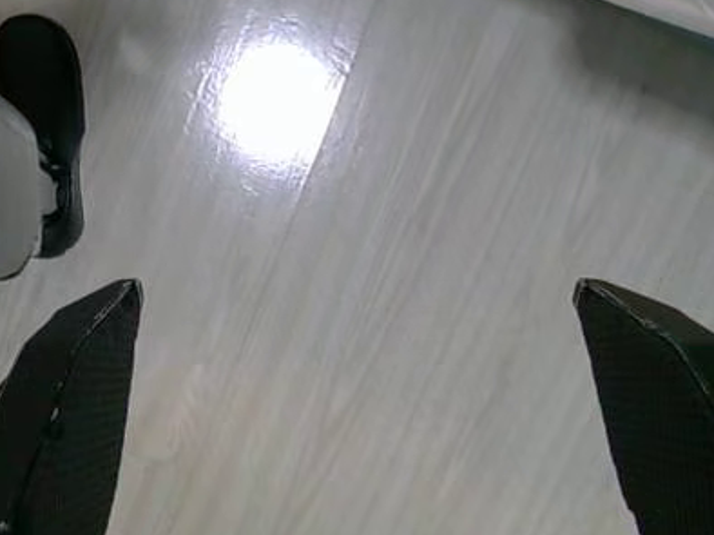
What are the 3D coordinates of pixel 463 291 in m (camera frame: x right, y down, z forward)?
(0.095, 0.020, 0.677)

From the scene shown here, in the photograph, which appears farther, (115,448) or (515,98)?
(515,98)

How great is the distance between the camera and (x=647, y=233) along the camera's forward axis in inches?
26.00

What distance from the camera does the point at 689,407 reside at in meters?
0.085

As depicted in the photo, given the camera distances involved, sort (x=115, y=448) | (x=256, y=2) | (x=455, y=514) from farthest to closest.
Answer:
(x=455, y=514) > (x=256, y=2) > (x=115, y=448)

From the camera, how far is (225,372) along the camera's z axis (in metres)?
0.666

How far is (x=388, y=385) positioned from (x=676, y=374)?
61.5 centimetres

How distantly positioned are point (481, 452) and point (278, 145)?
356 millimetres

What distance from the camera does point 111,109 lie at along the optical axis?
0.581 m

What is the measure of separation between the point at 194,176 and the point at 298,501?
327 millimetres

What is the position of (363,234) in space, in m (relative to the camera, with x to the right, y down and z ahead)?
(0.005, -0.029, 0.648)

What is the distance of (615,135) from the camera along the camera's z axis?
64.3cm

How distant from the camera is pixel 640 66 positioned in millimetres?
621

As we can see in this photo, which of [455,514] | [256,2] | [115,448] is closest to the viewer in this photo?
[115,448]

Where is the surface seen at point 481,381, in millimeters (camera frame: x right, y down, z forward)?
(115, 106, 709)

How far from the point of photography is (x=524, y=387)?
0.717 meters

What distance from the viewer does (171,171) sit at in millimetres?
604

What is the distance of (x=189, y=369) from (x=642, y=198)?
424 mm

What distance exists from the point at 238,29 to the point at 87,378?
1.746 feet

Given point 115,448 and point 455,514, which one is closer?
point 115,448

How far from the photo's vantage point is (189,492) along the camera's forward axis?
27.40 inches

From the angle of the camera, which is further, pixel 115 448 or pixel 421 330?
pixel 421 330

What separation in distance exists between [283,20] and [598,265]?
13.62 inches
